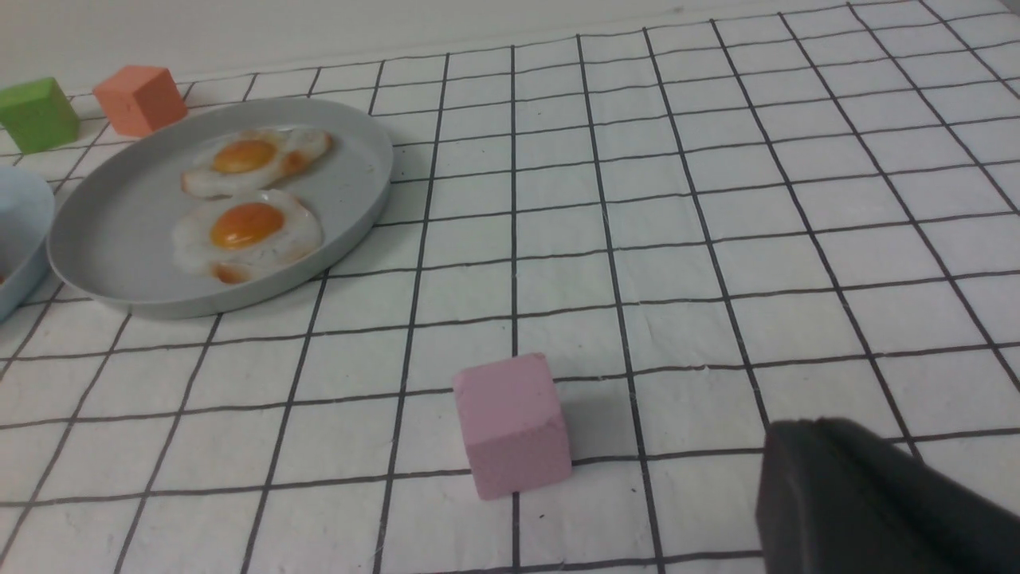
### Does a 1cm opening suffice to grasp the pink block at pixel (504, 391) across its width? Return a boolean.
False

